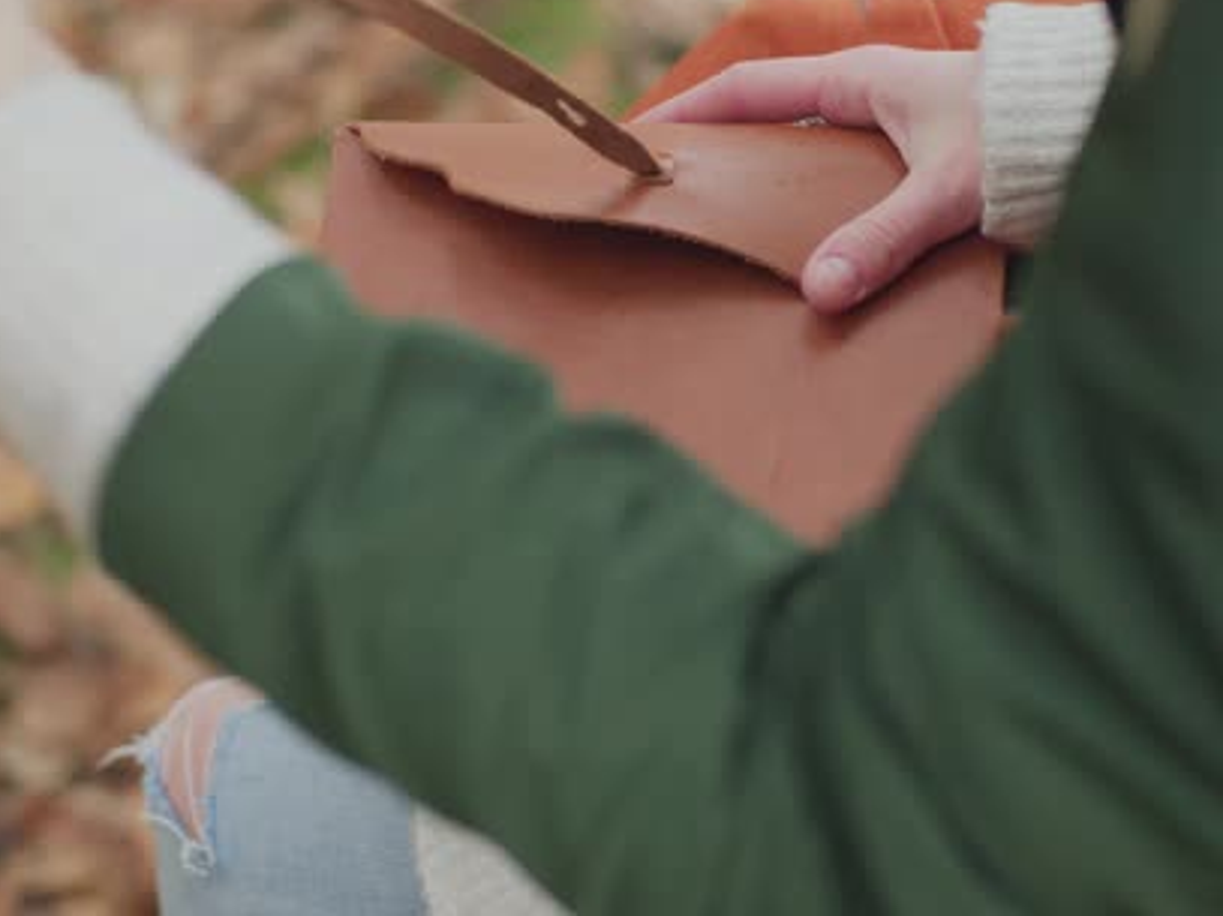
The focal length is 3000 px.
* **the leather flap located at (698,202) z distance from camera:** 0.928 m
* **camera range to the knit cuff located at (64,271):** 0.711 m
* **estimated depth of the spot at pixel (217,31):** 1.768 m
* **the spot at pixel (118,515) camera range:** 0.712 m
